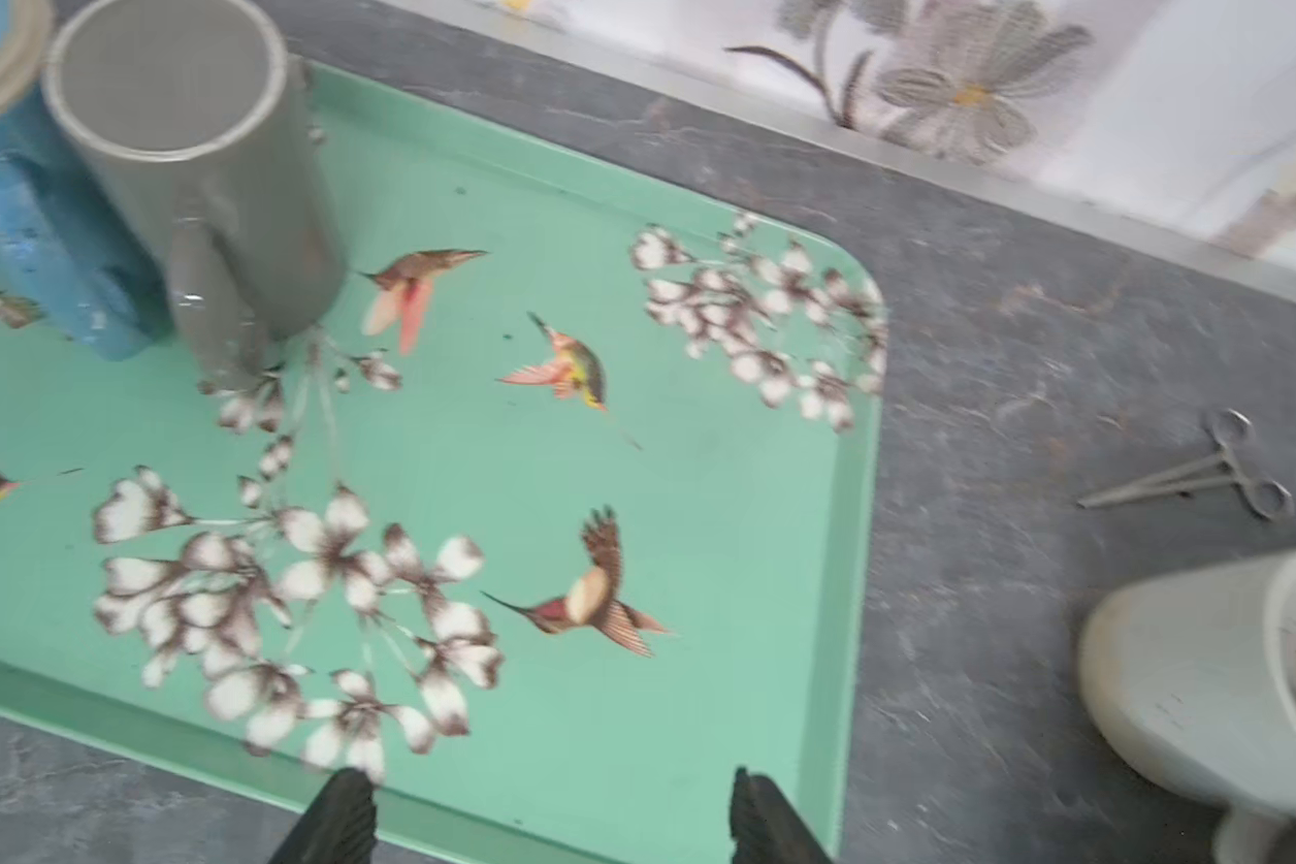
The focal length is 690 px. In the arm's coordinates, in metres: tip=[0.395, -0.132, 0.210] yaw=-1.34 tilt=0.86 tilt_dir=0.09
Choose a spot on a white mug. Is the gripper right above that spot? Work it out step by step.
White mug: pixel (1274, 705)
Where the gripper would land: (472, 745)
Error right in the picture ≈ 0.268 m
Error up in the picture ≈ 0.011 m
Picture right, in the arm's axes = (cos(yaw), sin(yaw)) = (cos(-1.34), sin(-1.34)) = (0.229, -0.973)
Picture up, in the arm's axes = (-sin(yaw), cos(yaw)) = (0.973, 0.229)
Move = error right * picture right + error up * picture up = 0.268 * (0.229, -0.973) + 0.011 * (0.973, 0.229) = (0.072, -0.258) m
Target = tip + move = (0.395, -0.132) + (0.072, -0.258) = (0.467, -0.390) m
Distance to move = sqrt(0.072^2 + (-0.258)^2) = 0.268 m
Lined up (within 0.02 m)? 0.268 >= 0.02, so no
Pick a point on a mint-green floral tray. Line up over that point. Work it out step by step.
Mint-green floral tray: pixel (490, 567)
Where the gripper would land: (472, 745)
Error right in the picture ≈ 0.005 m
Error up in the picture ≈ 0.067 m
Picture right, in the arm's axes = (cos(yaw), sin(yaw)) = (cos(-1.34), sin(-1.34)) = (0.229, -0.973)
Picture up, in the arm's axes = (-sin(yaw), cos(yaw)) = (0.973, 0.229)
Move = error right * picture right + error up * picture up = 0.005 * (0.229, -0.973) + 0.067 * (0.973, 0.229) = (0.066, 0.010) m
Target = tip + move = (0.395, -0.132) + (0.066, 0.010) = (0.461, -0.122) m
Distance to move = sqrt(0.066^2 + 0.010^2) = 0.067 m
Already lined up (within 0.02 m)? 0.067 >= 0.02, so no
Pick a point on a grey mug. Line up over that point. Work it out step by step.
Grey mug: pixel (174, 86)
Where the gripper would land: (472, 745)
Error right in the picture ≈ -0.111 m
Error up in the picture ≈ 0.192 m
Picture right, in the arm's axes = (cos(yaw), sin(yaw)) = (cos(-1.34), sin(-1.34)) = (0.229, -0.973)
Picture up, in the arm's axes = (-sin(yaw), cos(yaw)) = (0.973, 0.229)
Move = error right * picture right + error up * picture up = -0.111 * (0.229, -0.973) + 0.192 * (0.973, 0.229) = (0.161, 0.152) m
Target = tip + move = (0.395, -0.132) + (0.161, 0.152) = (0.556, 0.020) m
Distance to move = sqrt(0.161^2 + 0.152^2) = 0.221 m
Already lined up (within 0.02 m)? 0.221 >= 0.02, so no
